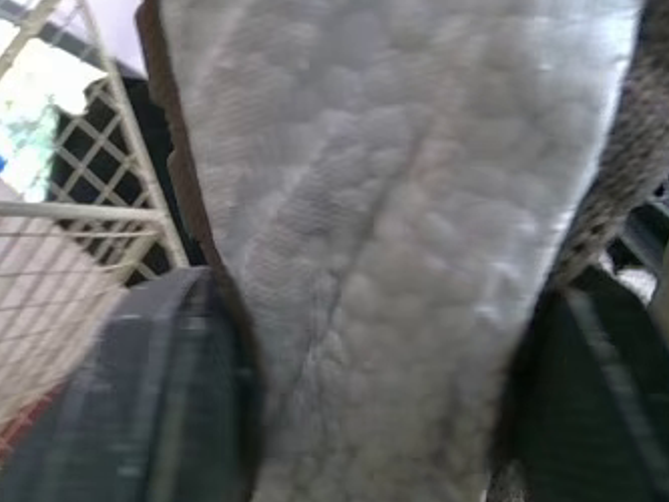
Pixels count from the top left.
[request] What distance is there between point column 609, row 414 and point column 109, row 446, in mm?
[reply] Estimated: 41 millimetres.
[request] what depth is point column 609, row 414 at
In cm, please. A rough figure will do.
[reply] It's about 7 centimetres away.
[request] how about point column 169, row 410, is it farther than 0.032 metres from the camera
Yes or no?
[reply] Yes
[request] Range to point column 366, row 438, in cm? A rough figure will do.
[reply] Approximately 8 centimetres.
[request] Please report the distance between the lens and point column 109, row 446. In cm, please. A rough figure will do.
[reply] Somewhere near 6 centimetres.
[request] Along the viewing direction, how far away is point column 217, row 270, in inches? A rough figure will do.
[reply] That's 3 inches.
